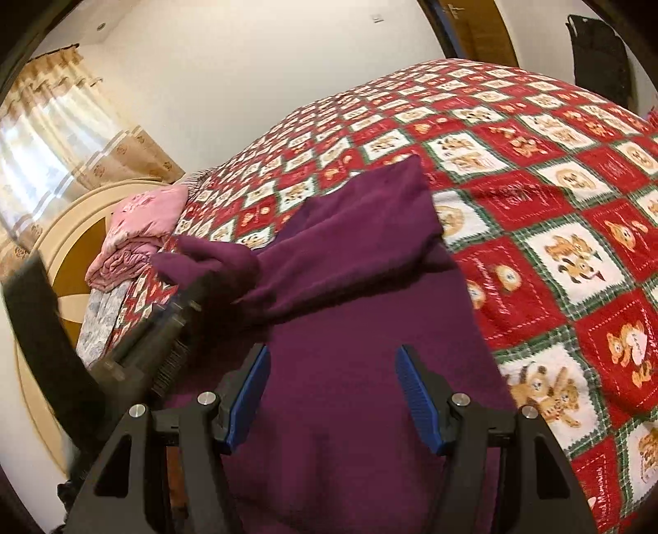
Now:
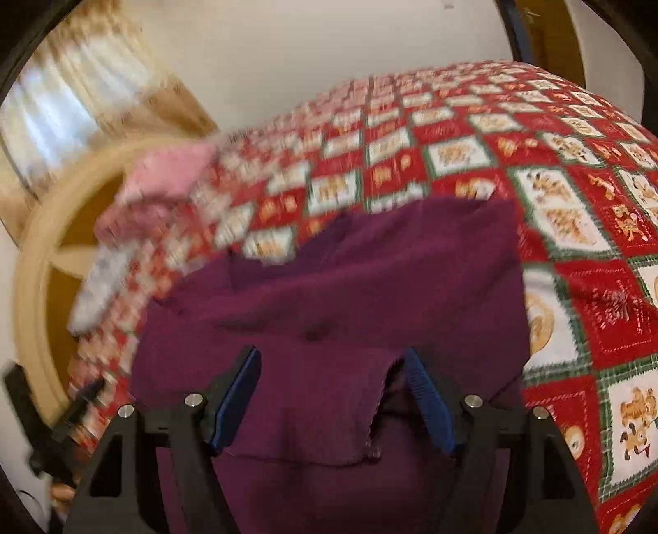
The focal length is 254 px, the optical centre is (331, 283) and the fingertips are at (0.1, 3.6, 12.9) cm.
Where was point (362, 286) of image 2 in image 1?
[325, 231]
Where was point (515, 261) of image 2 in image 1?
[423, 187]
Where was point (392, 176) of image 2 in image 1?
[338, 171]
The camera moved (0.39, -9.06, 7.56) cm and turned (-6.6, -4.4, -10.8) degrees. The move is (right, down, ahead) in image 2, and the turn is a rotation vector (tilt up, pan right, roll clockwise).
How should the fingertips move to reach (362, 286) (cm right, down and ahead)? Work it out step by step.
Match in image 1: (325, 231)
Lens distortion: small
Corrected for the turn = (325, 231) rotated by (6.6, 4.4, 10.8) degrees = (358, 201)
Disparity in y = 201 - 286 = -85 px
Pixels from centre = 201 - 283 = -82 px
Depth = (focal length * move down - pixels from centre * move ahead) / disparity = (254 * (-9.06) - (-82) * 7.56) / (-85) = (-2301.24 - (-619.92)) / (-85) = -1681.32 / (-85) = 19.8 cm
Right of the camera = (x - centre x) * depth / focal length = (362 - 331) * 19.8 / 254 = 2.4 cm
Down from the camera = (y - centre y) * depth / focal length = (286 - 283) * 19.8 / 254 = 0.2 cm
From the fingertips = (right, down, depth) - fingertips = (2.4, 0.2, 19.8) - (0.1, 3.6, 12.9) = (2.3, -3.4, 6.9) cm
Would the fingertips close on that exact spot? no
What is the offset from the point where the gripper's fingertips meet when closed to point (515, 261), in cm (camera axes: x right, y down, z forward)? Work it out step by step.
Match in image 1: (423, 187)
Lens distortion: too large to triangulate
Depth by eye ≈ 14.5 cm
Right of the camera ≈ 13.1 cm
Down from the camera ≈ -1.6 cm
From the fingertips = (right, down, depth) - fingertips = (13.1, -1.6, 14.5) - (0.1, 3.6, 12.9) = (13.0, -5.2, 1.6) cm
Would the fingertips close on that exact spot? no
